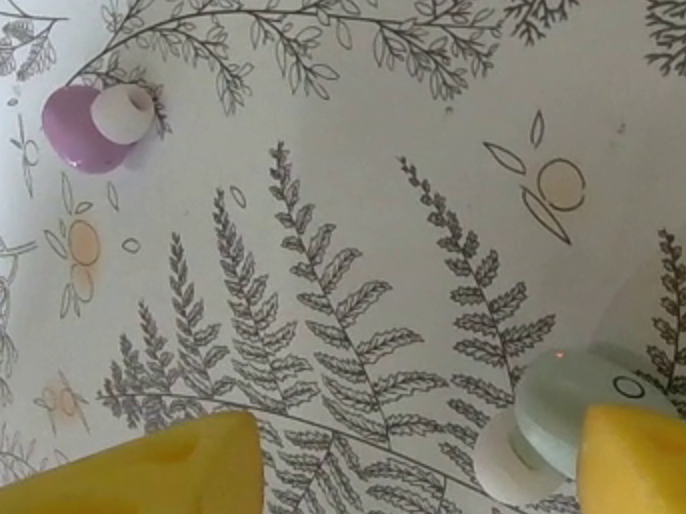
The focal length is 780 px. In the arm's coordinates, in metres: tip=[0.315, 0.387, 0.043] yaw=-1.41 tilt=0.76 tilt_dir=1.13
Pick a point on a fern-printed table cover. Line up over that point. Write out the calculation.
Fern-printed table cover: pixel (559, 9)
Where the gripper would land: (518, 395)
Gap right in the picture ≈ 0.005 m
Gap up in the picture ≈ 0.054 m
Picture right, in the arm's axes = (cos(yaw), sin(yaw)) = (cos(-1.41), sin(-1.41)) = (0.160, -0.987)
Picture up, in the arm's axes = (-sin(yaw), cos(yaw)) = (0.987, 0.160)
Move = gap right · picture right + gap up · picture up = 0.005 · (0.160, -0.987) + 0.054 · (0.987, 0.160) = (0.054, 0.004) m
New position = tip + move = (0.315, 0.387) + (0.054, 0.004) = (0.369, 0.391) m
Length of the move = √(0.054² + 0.004²) = 0.054 m
Lined up already (within 0.02 m)? 0.054 ≥ 0.02, so no
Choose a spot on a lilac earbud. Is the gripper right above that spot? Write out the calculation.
Lilac earbud: pixel (93, 125)
Where the gripper would land: (518, 395)
Gap right in the picture ≈ -0.094 m
Gap up in the picture ≈ 0.040 m
Picture right, in the arm's axes = (cos(yaw), sin(yaw)) = (cos(-1.41), sin(-1.41)) = (0.160, -0.987)
Picture up, in the arm's axes = (-sin(yaw), cos(yaw)) = (0.987, 0.160)
Move = gap right · picture right + gap up · picture up = -0.094 · (0.160, -0.987) + 0.040 · (0.987, 0.160) = (0.024, 0.099) m
New position = tip + move = (0.315, 0.387) + (0.024, 0.099) = (0.339, 0.486) m
Length of the move = √(0.024² + 0.099²) = 0.102 m
Lined up (within 0.02 m)? 0.102 ≥ 0.02, so no
